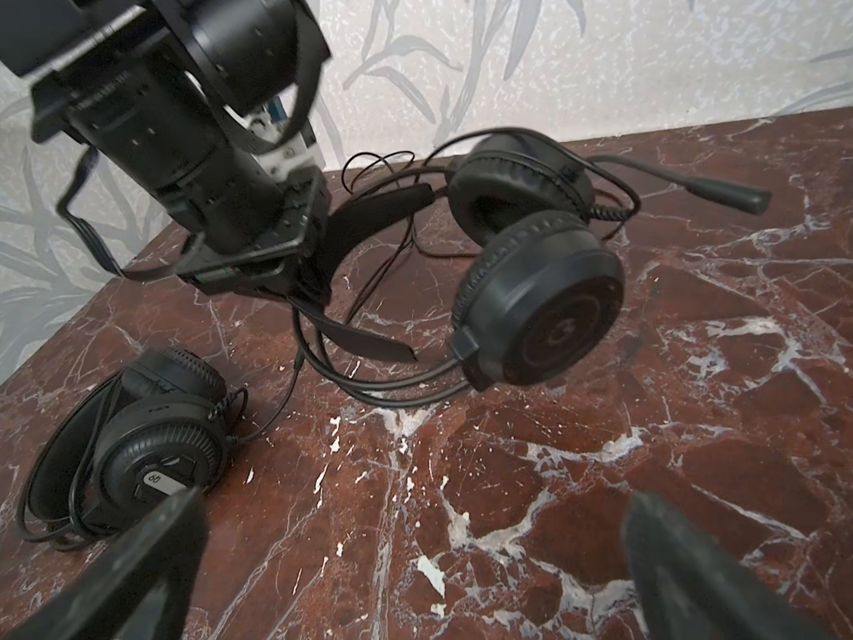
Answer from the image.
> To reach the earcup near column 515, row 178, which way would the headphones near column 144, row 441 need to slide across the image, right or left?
right
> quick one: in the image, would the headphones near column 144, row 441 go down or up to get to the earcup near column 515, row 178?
up
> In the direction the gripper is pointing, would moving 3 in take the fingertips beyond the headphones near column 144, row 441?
nope
